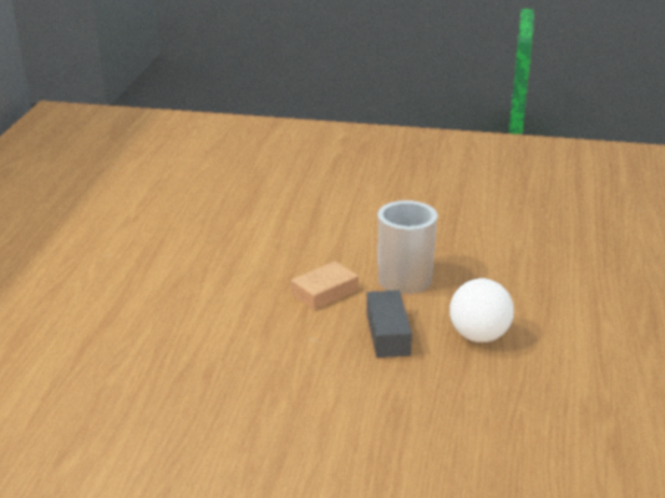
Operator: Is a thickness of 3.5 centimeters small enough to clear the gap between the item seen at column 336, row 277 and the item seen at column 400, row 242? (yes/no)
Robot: no
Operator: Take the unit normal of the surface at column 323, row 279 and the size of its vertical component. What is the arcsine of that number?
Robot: roughly 90°
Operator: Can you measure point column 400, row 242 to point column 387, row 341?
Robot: roughly 11.4 centimeters
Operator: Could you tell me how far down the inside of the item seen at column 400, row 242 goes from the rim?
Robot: roughly 6.7 centimeters
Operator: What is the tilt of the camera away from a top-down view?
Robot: roughly 60°
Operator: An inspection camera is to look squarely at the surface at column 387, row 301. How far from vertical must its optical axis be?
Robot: roughly 0°
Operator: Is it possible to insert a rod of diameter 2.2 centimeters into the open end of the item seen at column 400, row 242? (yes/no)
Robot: yes
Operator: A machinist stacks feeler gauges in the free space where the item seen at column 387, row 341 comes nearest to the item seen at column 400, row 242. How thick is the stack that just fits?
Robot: roughly 3.2 centimeters
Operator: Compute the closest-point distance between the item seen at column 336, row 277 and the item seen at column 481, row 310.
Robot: roughly 10.7 centimeters
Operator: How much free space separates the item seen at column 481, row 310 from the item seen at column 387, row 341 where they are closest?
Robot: roughly 3.9 centimeters
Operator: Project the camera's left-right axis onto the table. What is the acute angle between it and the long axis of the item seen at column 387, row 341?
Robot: roughly 85°
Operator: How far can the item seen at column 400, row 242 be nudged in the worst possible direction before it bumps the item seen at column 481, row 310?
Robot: roughly 6.2 centimeters
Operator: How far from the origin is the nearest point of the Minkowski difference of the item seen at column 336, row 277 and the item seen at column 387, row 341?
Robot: roughly 3.6 centimeters
